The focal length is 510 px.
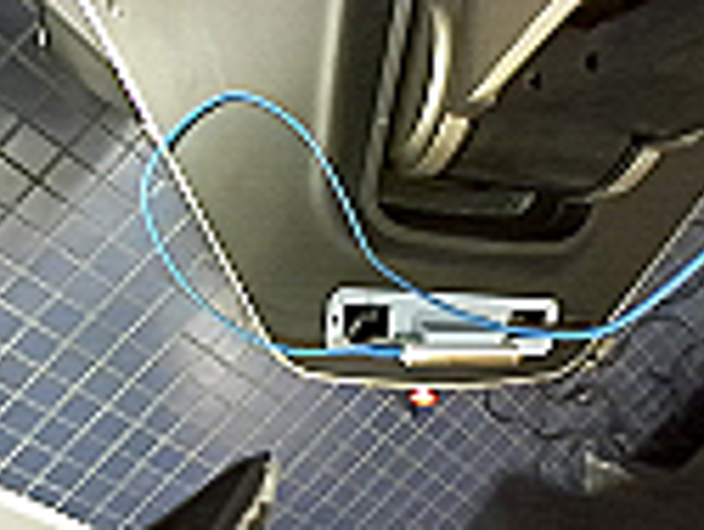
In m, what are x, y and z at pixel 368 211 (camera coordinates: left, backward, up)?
(-0.012, -0.372, 0.039)

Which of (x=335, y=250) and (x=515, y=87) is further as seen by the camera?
(x=335, y=250)

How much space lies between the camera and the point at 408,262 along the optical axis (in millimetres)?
415

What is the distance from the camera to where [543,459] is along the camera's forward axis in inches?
43.11

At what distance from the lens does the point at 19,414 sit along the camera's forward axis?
707 millimetres

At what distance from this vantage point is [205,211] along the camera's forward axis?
0.36 meters

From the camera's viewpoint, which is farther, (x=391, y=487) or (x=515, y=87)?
(x=391, y=487)

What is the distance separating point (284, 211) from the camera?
0.38 meters

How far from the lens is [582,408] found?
42.67 inches

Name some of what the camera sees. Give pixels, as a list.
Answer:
- blue cable [335,188]

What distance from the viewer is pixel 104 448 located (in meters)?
0.76

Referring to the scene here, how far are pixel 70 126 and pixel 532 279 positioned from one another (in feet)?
1.83

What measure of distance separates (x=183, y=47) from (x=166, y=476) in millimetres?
715

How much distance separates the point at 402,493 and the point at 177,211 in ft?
2.31

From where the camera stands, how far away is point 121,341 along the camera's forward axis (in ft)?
2.35

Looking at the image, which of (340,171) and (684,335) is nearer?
(340,171)

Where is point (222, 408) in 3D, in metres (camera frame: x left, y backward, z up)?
(0.210, -0.805, -0.232)

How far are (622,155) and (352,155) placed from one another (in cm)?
18.8
